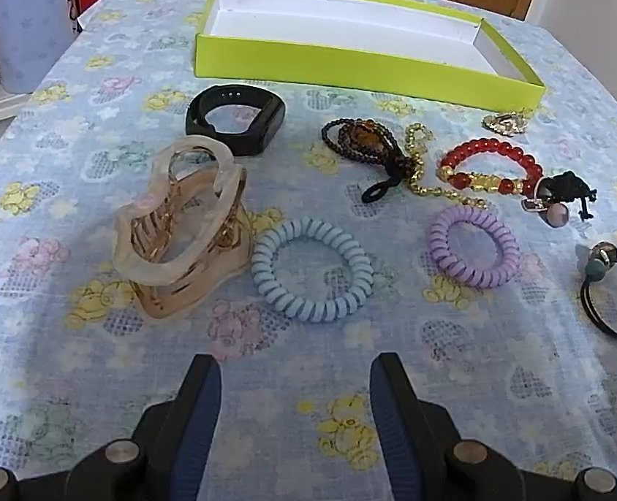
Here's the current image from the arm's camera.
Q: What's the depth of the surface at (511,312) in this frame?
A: 20.4 cm
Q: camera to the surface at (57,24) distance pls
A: 66.2 cm
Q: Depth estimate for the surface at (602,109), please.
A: 40.0 cm
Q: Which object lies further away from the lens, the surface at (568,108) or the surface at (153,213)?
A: The surface at (568,108)
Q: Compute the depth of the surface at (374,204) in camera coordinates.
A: 23.8 cm
